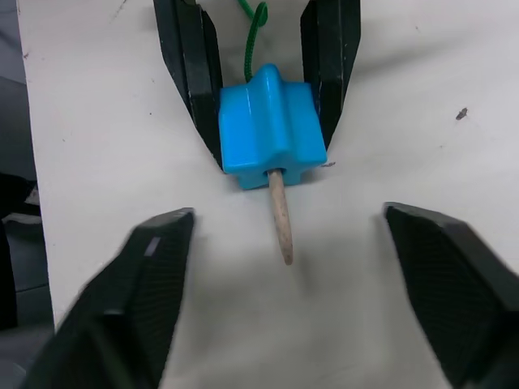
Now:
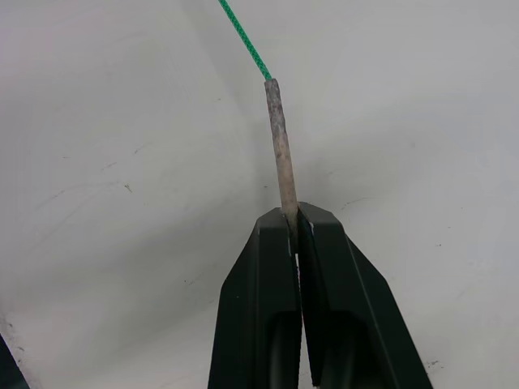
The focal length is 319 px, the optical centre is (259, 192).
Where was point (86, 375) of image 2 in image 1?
out of view
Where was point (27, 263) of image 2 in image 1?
out of view
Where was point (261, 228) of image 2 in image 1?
on the gripper
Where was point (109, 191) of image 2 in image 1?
out of view
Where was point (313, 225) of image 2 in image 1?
on the gripper
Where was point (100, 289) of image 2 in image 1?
out of view
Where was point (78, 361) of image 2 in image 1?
out of view
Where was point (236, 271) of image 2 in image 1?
on the gripper
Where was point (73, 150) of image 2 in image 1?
out of view
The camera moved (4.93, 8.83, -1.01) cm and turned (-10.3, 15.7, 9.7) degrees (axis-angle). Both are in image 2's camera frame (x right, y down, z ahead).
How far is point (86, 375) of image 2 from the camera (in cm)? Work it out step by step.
Match in image 1: out of view, so can't triangulate
Estimated depth ≈ 9.8 cm
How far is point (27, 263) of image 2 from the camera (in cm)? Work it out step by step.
Match in image 1: out of view, so can't triangulate
Estimated depth ≈ 10.2 cm
